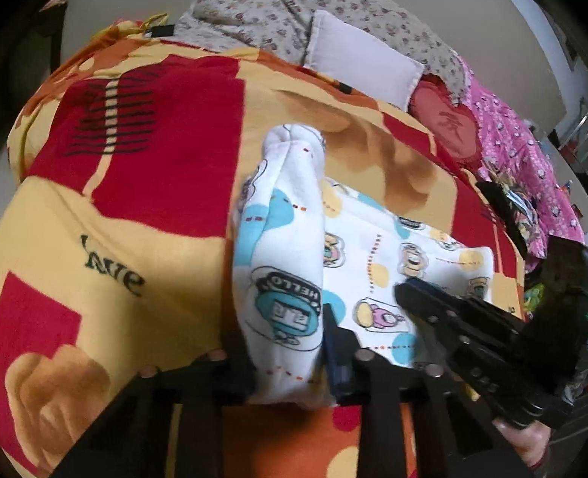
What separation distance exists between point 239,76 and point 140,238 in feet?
0.779

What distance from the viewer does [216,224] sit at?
152 mm

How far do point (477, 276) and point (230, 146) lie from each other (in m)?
0.255

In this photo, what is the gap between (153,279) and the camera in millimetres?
116

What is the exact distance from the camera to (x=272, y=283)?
9.2cm

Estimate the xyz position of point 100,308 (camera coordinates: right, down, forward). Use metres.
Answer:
(-0.113, 0.038, 0.096)

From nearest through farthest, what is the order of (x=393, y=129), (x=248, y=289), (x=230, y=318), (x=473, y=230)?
(x=248, y=289) < (x=230, y=318) < (x=473, y=230) < (x=393, y=129)

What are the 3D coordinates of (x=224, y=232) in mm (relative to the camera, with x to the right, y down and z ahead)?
(-47, -5, 153)

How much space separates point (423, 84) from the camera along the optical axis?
2.052 ft

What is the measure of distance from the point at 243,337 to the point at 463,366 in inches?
4.59

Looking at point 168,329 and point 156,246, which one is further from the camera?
point 156,246

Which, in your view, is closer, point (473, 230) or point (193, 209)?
point (193, 209)

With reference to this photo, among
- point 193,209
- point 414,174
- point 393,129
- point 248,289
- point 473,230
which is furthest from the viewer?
point 393,129

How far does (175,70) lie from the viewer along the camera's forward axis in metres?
0.148

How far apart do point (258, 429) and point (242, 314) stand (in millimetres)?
75

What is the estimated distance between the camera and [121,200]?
131 millimetres

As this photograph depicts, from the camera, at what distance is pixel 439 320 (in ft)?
0.389

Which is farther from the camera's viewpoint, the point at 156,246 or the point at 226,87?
the point at 226,87

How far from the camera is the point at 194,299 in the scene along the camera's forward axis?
12.2 cm

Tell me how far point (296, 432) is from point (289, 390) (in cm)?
5.1

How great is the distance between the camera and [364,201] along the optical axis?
16.6cm

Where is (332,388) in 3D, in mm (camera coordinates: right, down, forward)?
(14, 53, 70)
